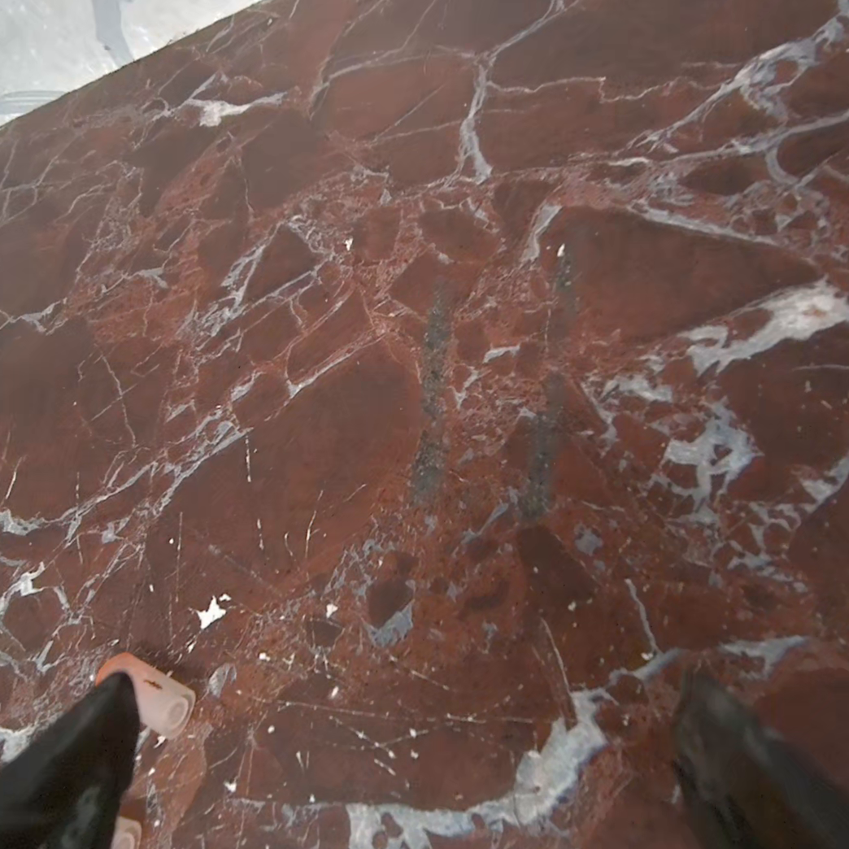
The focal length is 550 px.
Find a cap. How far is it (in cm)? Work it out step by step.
Position in the image: (162, 701)
Edges: (103, 663), (187, 722)
Size in pixels = sqrt((187 - 103)**2 + (722 - 663)**2) = 103 px
Physical size ~ 4.0 cm
Distance = focal length * physical size / size in pixels = 550 * 4.0 / 103 = 21.4 cm
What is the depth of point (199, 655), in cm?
21.0
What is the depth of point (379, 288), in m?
0.253
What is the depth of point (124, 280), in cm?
32.3
